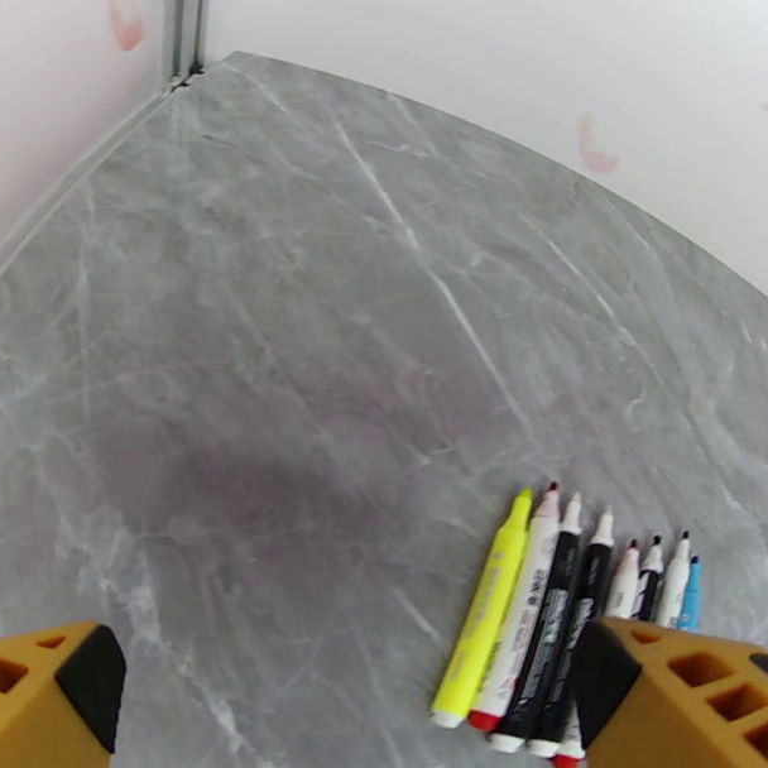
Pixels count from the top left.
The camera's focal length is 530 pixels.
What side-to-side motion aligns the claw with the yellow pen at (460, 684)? 4.4 cm right
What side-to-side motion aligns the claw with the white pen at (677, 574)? 18.6 cm right
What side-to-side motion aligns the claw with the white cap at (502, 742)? 6.4 cm right
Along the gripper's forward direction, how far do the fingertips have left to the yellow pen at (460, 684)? 6.1 cm
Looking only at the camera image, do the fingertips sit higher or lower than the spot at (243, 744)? higher
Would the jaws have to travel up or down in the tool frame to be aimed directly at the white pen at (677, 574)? down
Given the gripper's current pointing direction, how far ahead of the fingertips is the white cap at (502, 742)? 3.9 cm
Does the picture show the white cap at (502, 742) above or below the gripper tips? below
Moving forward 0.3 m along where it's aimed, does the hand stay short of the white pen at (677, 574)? nope
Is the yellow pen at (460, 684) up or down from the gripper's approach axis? down
